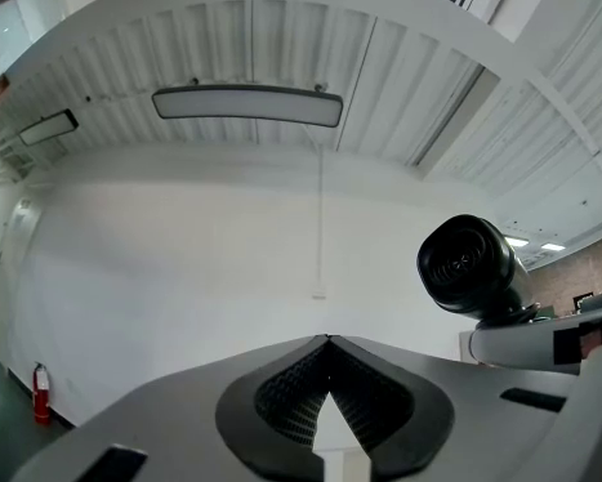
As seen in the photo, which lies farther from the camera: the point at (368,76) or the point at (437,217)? the point at (437,217)
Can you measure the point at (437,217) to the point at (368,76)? 1.26 meters
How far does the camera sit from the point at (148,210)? 1.33 meters
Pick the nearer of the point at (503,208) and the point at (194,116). the point at (194,116)
